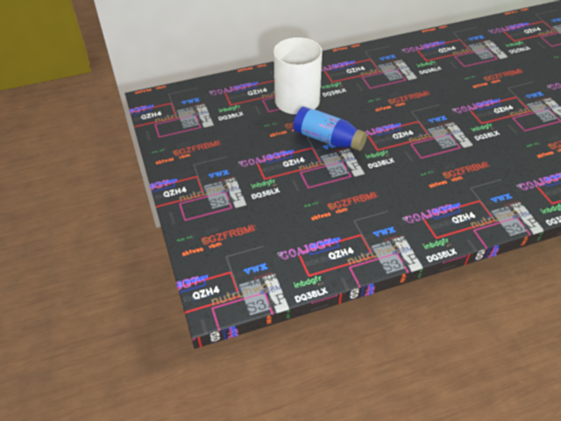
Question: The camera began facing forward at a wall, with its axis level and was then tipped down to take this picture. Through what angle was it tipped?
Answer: 49 degrees.

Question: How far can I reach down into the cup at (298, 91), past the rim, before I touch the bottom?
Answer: 9.5 centimeters.

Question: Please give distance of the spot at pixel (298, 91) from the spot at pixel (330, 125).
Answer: 9.1 centimeters.

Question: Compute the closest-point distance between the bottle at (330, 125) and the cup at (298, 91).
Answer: 2.1 centimeters.

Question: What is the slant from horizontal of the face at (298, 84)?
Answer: 90 degrees.

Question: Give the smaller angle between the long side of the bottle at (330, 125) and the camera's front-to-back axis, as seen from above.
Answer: 59 degrees.

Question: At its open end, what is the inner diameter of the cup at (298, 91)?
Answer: 7.5 centimeters.

